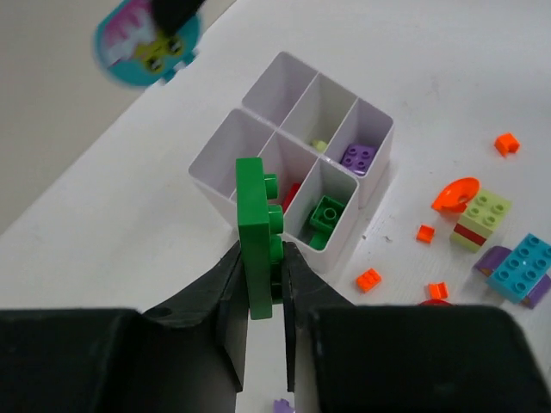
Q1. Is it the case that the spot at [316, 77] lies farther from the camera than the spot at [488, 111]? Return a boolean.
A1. false

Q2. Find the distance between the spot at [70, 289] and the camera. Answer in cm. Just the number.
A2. 45.3

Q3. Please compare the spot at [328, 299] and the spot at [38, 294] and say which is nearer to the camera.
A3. spot at [328, 299]

